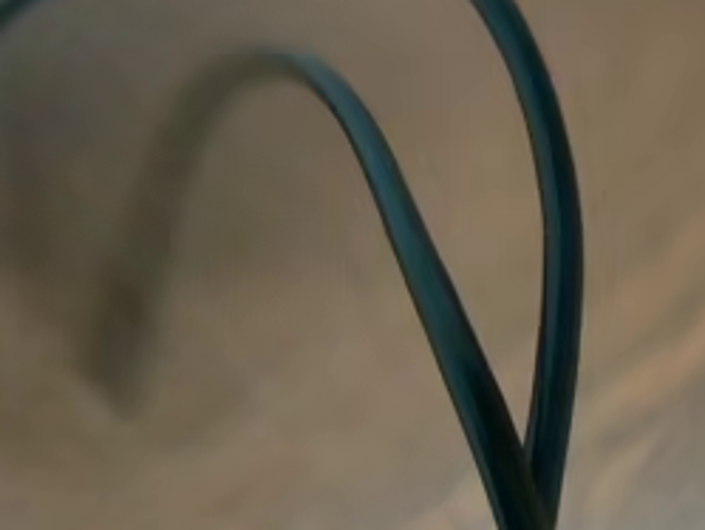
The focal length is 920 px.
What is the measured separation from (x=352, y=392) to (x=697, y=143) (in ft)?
0.464

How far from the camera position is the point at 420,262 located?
0.935 feet

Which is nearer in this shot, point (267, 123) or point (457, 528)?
point (457, 528)

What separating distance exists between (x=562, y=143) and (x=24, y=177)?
16.4 cm

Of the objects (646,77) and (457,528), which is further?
(646,77)

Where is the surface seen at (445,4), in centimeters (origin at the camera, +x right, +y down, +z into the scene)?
(3.2, -8.7, 30.9)

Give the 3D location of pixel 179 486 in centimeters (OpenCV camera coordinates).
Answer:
(-4.8, 6.3, 27.6)

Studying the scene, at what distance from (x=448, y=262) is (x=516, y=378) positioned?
0.138 ft

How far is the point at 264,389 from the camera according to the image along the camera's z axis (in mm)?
282

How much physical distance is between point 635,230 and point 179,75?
152 millimetres

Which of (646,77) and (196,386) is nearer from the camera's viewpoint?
(196,386)

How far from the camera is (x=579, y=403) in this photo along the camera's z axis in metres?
0.279

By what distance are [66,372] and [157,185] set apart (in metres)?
0.061

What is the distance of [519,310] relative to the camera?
0.937 ft

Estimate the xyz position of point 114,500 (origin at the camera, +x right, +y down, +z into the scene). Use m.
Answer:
(-0.065, 0.067, 0.275)

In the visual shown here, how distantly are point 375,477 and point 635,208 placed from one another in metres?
0.120

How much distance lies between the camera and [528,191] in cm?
29.4

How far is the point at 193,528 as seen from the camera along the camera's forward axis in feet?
0.895

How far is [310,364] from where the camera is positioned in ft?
0.929

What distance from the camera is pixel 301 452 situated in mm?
277

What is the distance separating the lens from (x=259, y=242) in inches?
11.49
